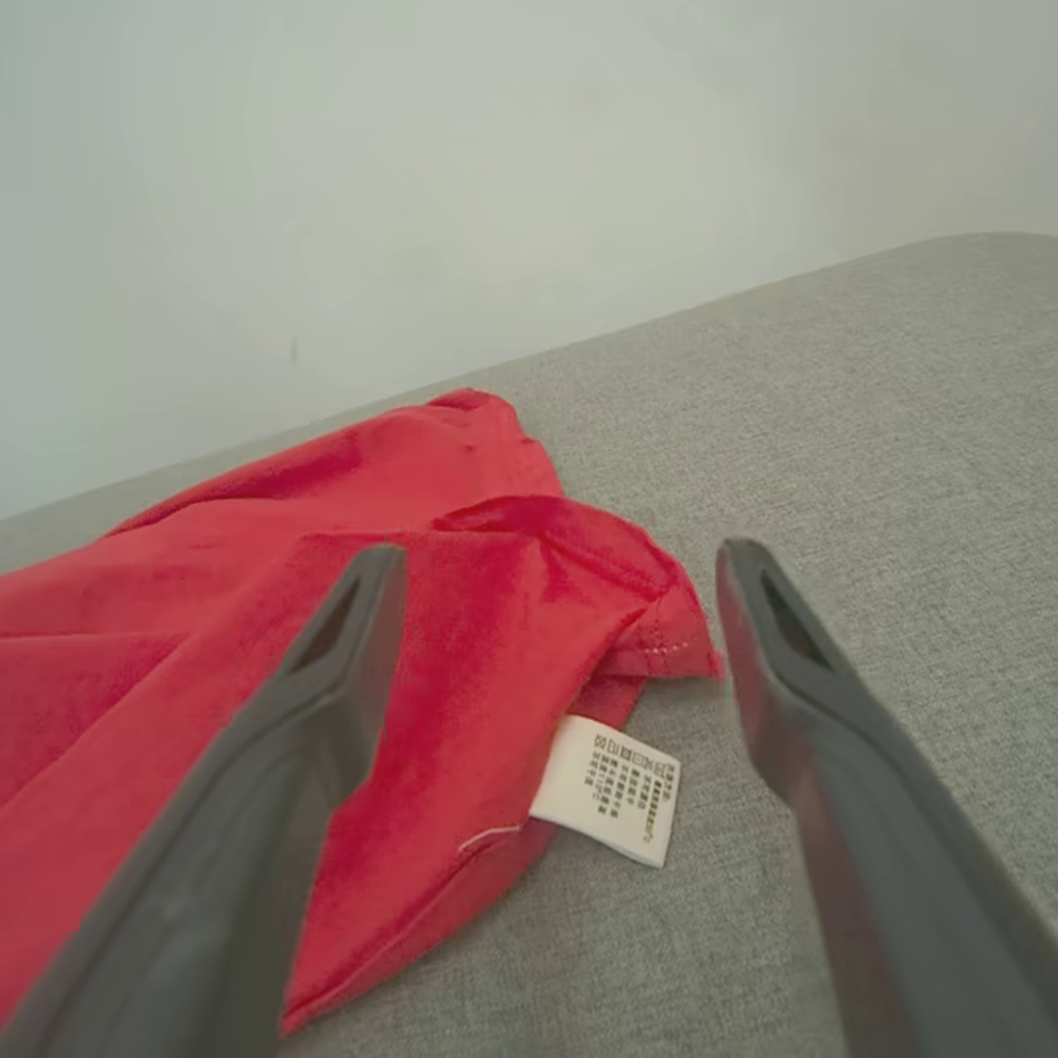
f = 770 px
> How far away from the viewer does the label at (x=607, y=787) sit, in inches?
Close to 7.1 in.
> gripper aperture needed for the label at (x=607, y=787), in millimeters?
It's about 32 mm across.
